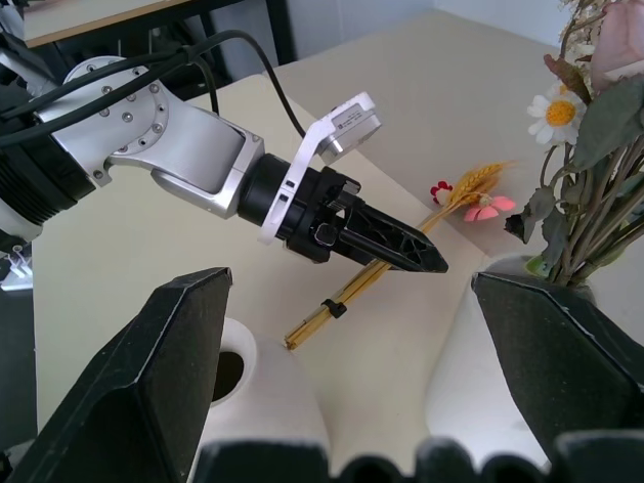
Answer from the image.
<question>What's the difference between how far the spot at pixel column 327, row 419 is and how far the spot at pixel column 542, row 190 is from the camera?
[a] 14.8 cm
[b] 32.5 cm</question>
<answer>[a]</answer>
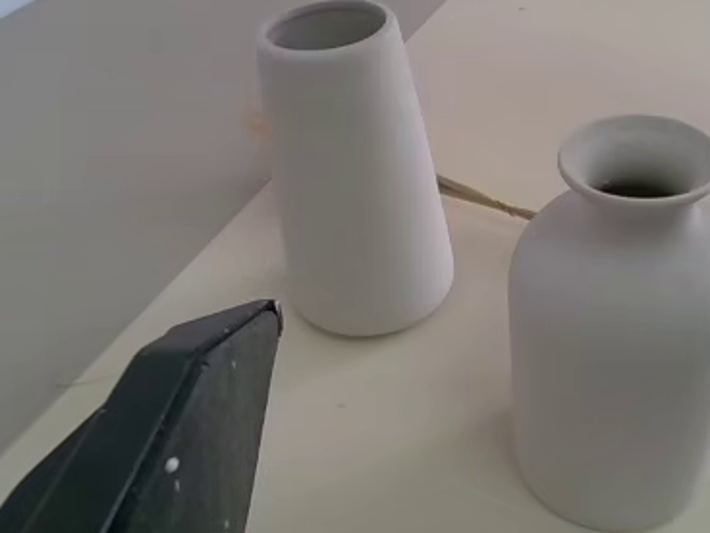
<question>What's the difference between how far the spot at pixel column 568, row 252 is and how far the spot at pixel column 207, row 335 is from the camera?
[a] 14.0 cm
[b] 27.9 cm</question>
<answer>[a]</answer>
